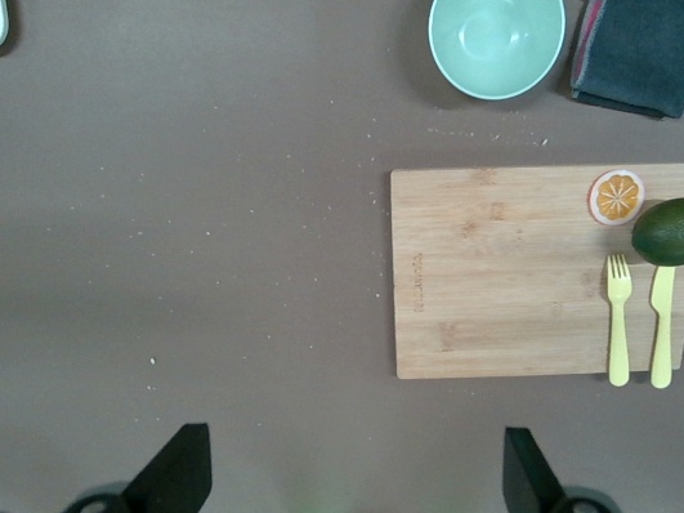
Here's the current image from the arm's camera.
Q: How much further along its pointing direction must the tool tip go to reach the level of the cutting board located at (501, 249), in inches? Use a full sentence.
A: In the gripper's forward direction, the gap from the tips to the cutting board located at (501, 249) measures 14.6 inches.
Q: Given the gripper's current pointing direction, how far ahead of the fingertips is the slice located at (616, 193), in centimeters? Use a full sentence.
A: Depth-wise, along the approach, the slice located at (616, 193) lies in front of the fingers by 35.5 centimeters.
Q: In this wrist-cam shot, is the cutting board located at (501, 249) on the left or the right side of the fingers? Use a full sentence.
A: The lateral correction needed for the cutting board located at (501, 249) is to the right.
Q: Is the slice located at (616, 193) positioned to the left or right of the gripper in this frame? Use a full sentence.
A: The lateral correction needed for the slice located at (616, 193) is to the right.
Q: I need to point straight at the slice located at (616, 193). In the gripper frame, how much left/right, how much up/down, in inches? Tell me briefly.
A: You'd move 9.5 inches right and 3.3 inches up.
